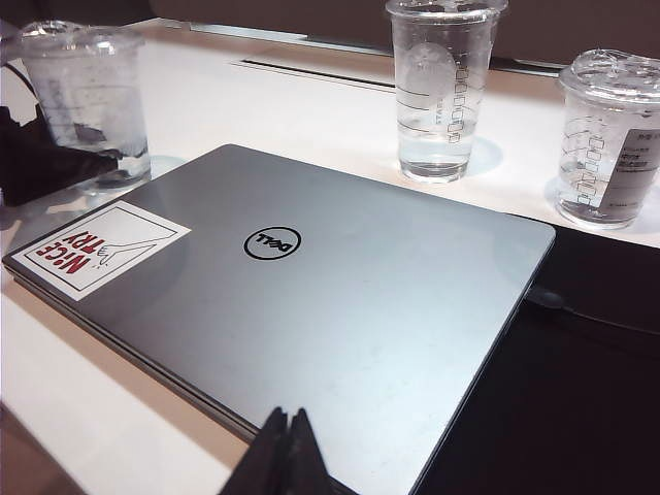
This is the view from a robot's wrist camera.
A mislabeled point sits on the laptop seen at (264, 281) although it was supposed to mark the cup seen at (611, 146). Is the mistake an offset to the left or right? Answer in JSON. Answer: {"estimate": "left"}
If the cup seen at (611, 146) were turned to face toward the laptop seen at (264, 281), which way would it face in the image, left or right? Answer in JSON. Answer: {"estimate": "left"}
